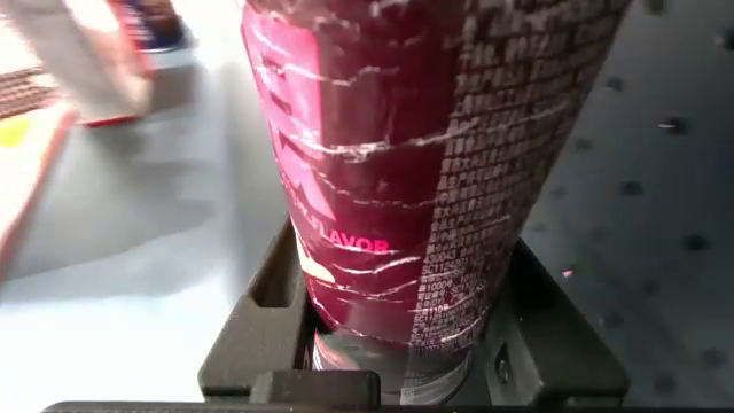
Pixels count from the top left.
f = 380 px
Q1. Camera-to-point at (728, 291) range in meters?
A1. 0.102 m

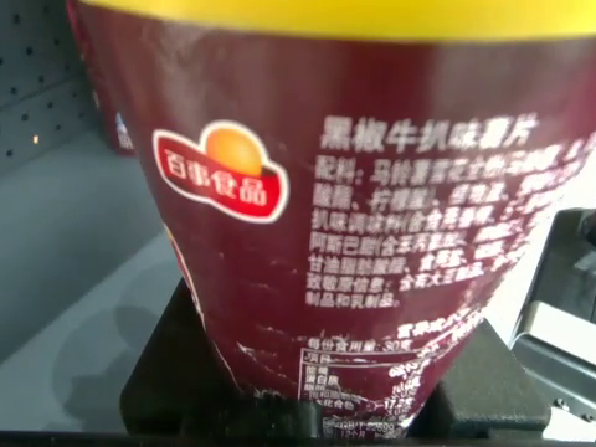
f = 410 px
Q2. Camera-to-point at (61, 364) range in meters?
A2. 0.230 m

